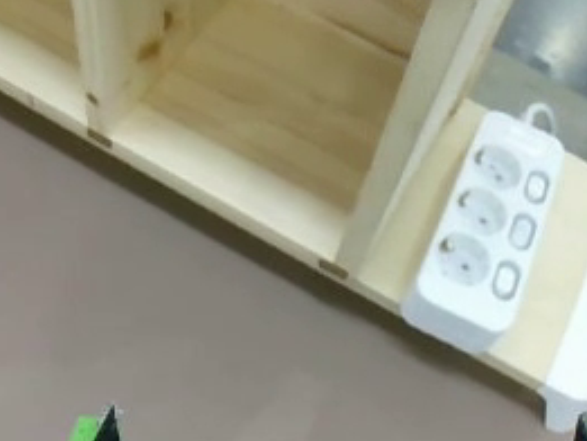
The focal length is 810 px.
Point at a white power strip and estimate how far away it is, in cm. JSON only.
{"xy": [471, 284], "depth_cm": 52.4}
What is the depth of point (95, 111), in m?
0.54
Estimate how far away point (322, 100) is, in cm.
60.2
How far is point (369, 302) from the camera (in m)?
0.60
